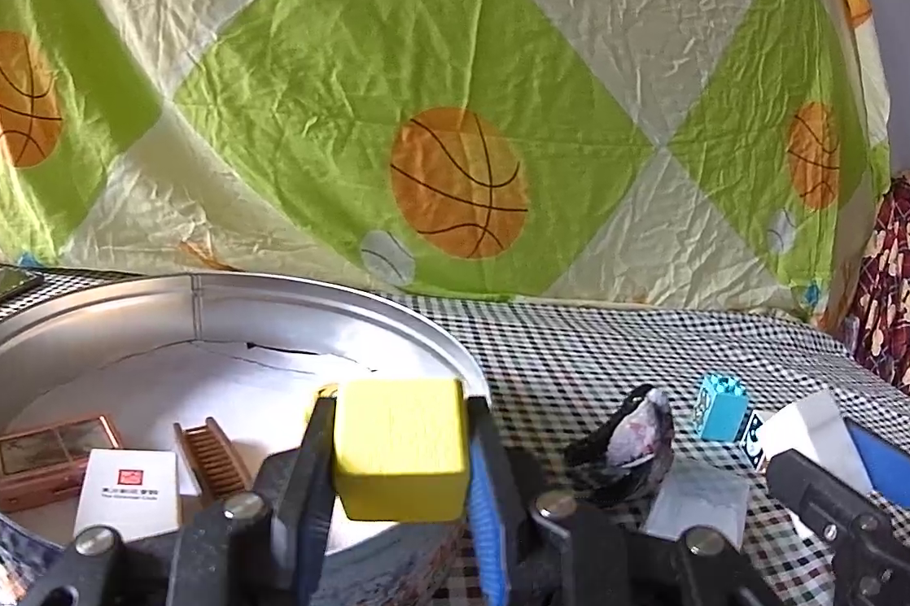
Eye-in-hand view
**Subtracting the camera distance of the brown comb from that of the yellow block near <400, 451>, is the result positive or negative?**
negative

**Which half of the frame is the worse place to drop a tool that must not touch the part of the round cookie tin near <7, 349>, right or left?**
left

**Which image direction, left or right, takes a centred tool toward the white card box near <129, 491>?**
left

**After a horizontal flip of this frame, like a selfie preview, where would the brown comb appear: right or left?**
right

